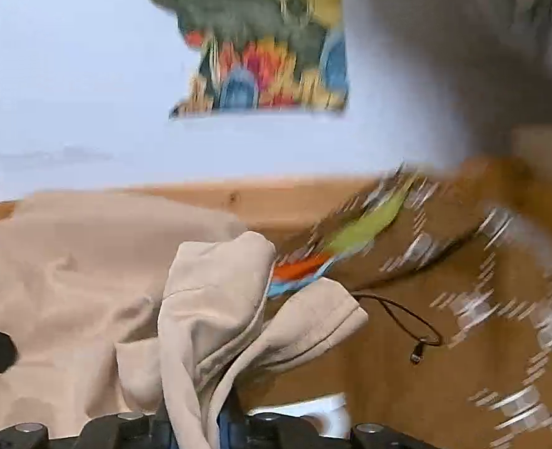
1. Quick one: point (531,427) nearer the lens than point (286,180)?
Yes.
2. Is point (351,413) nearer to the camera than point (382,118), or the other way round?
Point (351,413).
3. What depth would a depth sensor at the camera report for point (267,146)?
Approx. 603 mm.
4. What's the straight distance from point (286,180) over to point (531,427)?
Approx. 380 mm.
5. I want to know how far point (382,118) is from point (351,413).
Approx. 408 mm.
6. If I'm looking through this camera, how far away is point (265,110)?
Approx. 596 mm.
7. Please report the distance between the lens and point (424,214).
Approx. 421 mm.
